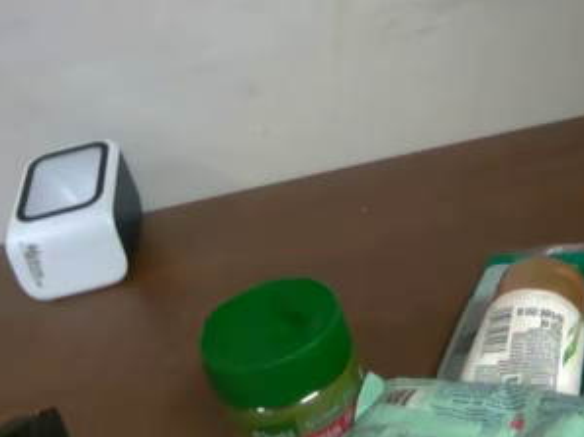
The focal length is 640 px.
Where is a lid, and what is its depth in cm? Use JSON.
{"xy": [277, 339], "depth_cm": 27.1}
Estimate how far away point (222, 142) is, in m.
0.62
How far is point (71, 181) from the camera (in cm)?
54.3
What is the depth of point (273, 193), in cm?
62.0
